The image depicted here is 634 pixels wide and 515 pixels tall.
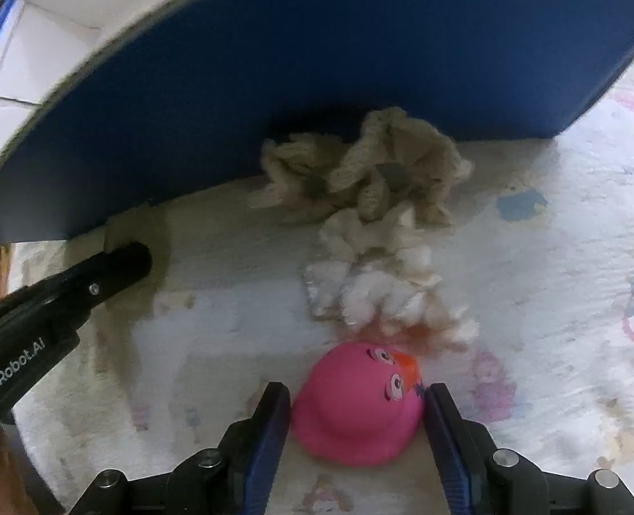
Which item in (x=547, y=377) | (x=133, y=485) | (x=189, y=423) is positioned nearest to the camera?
(x=133, y=485)

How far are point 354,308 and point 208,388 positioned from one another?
0.271 feet

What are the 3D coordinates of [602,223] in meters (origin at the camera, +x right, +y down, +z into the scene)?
(0.107, -0.017, 0.102)

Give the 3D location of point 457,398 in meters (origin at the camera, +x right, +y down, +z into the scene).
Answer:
(0.050, 0.050, 0.110)

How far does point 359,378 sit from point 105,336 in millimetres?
177

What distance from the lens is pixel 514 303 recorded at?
11.0 cm

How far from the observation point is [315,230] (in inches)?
5.78

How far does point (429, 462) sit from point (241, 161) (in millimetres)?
138

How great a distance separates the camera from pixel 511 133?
11.7cm

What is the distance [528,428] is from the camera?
0.097m

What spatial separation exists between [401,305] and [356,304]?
0.016m

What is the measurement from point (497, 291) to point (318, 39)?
10.0cm

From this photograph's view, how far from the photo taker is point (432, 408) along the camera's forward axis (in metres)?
0.093

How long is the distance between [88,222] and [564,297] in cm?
25.6

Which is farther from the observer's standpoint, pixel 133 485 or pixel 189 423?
pixel 189 423

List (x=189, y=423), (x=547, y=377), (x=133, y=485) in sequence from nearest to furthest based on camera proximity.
(x=133, y=485) → (x=547, y=377) → (x=189, y=423)

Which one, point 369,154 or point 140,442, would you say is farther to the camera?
point 140,442

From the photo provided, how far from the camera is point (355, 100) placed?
0.307 feet

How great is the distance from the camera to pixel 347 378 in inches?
3.72

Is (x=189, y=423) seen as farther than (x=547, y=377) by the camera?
Yes

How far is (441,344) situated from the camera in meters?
0.116

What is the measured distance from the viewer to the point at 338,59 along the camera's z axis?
71 mm

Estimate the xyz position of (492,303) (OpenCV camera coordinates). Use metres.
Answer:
(0.063, 0.015, 0.114)
